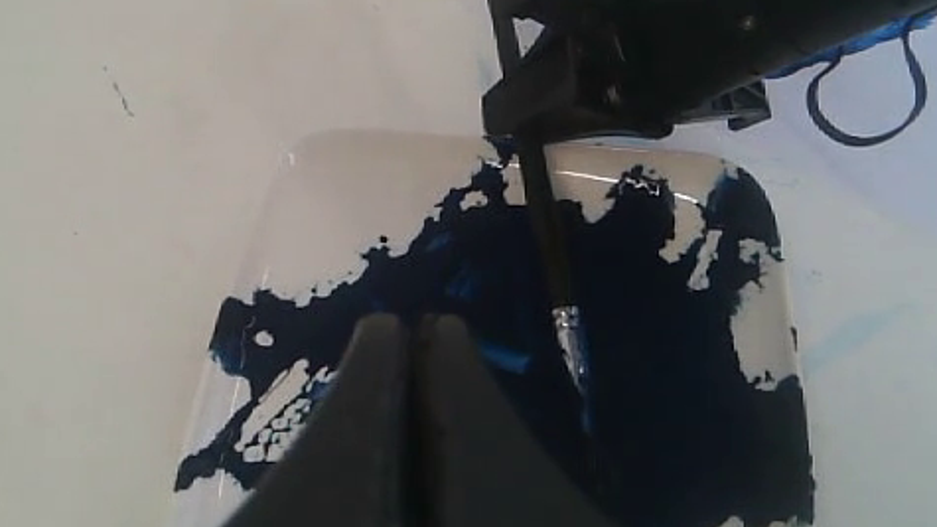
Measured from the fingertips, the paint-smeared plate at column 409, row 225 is 34.1 centimeters away.
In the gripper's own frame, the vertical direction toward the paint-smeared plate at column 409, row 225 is down.
